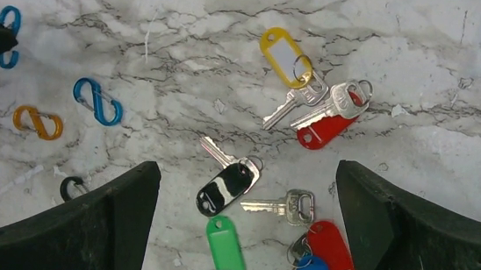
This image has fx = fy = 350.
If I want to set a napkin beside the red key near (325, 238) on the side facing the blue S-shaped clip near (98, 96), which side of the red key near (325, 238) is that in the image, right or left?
Left

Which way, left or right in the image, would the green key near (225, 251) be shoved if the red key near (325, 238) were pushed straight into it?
Left

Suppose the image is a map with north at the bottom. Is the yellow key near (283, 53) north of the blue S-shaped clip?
No

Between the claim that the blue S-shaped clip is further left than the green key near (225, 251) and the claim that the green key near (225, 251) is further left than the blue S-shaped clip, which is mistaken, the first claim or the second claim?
The second claim

